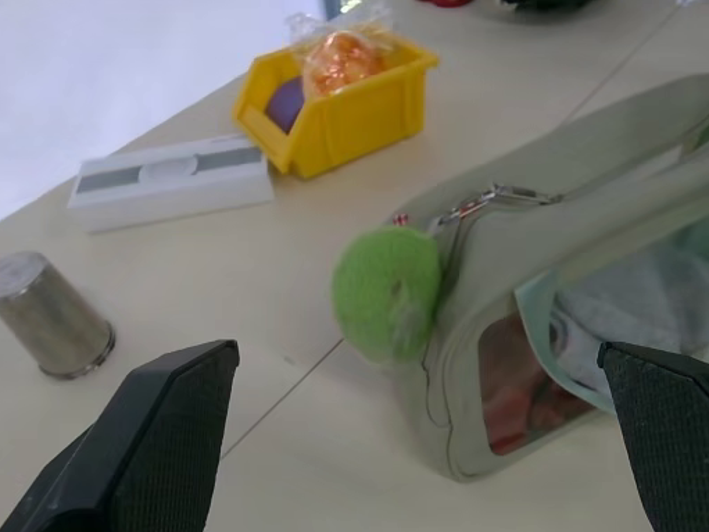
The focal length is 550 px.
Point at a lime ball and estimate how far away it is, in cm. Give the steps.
Location: (390, 295)
Opposite edges: (377, 363), (392, 225)
Apparent size = √((392 − 377)² + (363 − 225)²) = 139 px
Actual size ≈ 5.8 cm
Depth = focal length × actual size ÷ apparent size = 550 × 5.8 ÷ 139 = 22.9 cm
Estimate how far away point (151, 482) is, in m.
0.067
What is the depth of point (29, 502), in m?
0.060
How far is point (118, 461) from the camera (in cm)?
6.3
